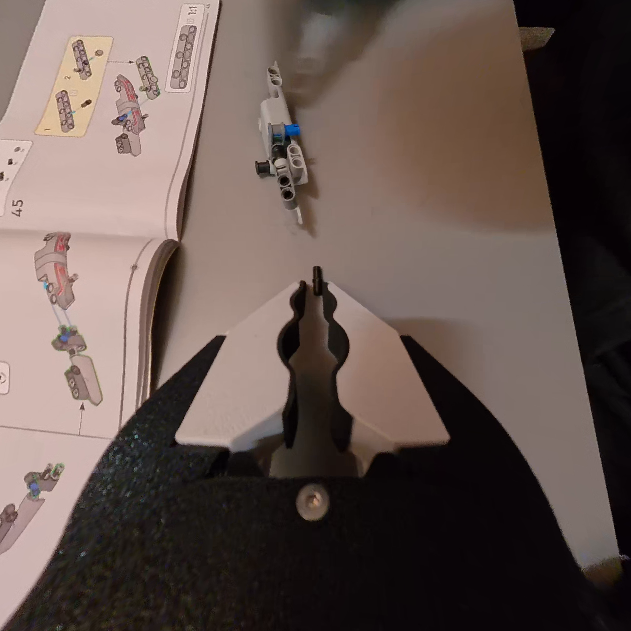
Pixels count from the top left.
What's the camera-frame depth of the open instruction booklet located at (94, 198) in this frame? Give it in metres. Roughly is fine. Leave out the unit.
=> 0.16
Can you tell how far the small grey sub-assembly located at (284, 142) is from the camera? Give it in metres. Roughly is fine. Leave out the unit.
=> 0.15
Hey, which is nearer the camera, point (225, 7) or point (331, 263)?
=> point (331, 263)
